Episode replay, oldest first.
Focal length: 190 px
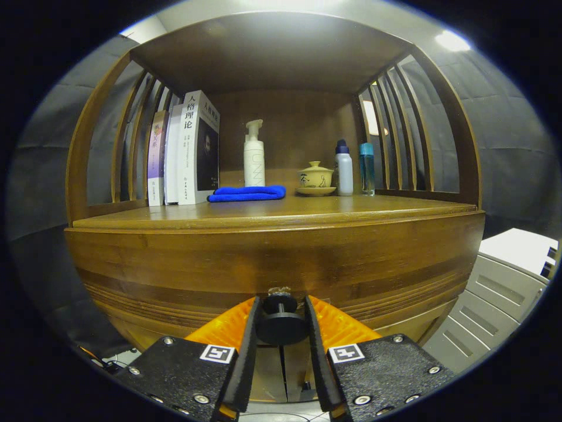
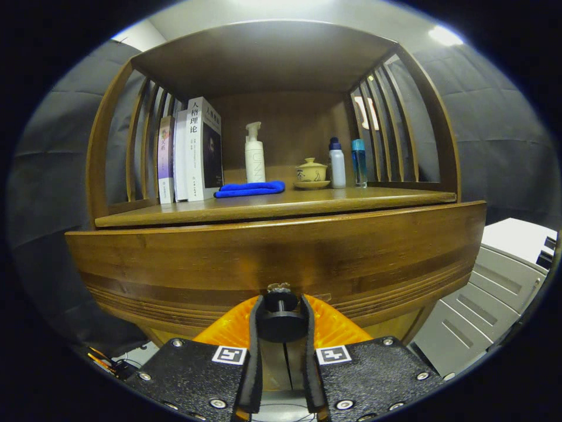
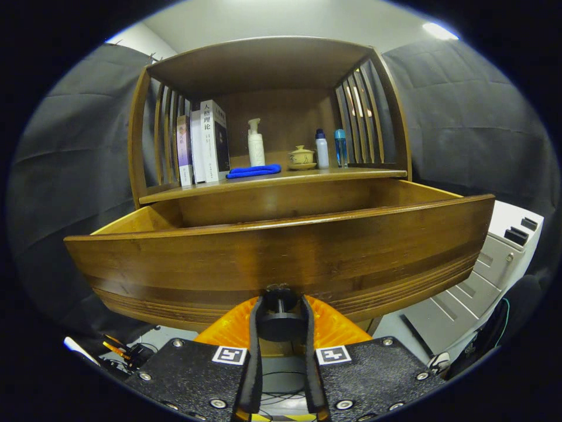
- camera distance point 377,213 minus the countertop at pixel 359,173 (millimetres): -180
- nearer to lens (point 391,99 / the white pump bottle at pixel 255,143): point 391,99
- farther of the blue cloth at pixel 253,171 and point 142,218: blue cloth at pixel 253,171
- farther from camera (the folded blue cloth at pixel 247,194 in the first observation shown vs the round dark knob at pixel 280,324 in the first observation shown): folded blue cloth
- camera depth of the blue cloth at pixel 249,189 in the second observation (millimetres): 387
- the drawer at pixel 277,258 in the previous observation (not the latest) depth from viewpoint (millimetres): 145
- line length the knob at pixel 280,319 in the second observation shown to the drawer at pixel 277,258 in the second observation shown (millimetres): 54
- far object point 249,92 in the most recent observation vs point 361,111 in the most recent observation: point 249,92 in the most recent observation
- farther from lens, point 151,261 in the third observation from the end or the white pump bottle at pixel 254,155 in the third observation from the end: white pump bottle at pixel 254,155 in the third observation from the end
